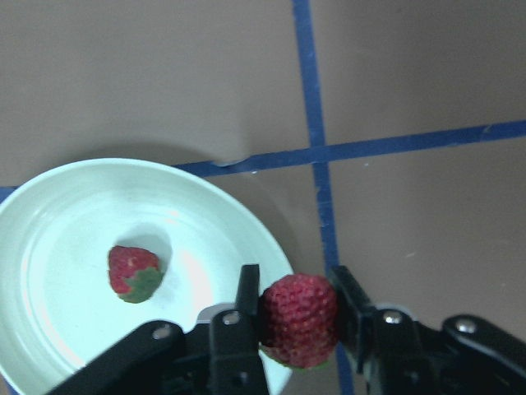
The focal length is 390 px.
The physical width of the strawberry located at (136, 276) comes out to 2.9 centimeters.
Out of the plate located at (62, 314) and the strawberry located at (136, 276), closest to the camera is the strawberry.
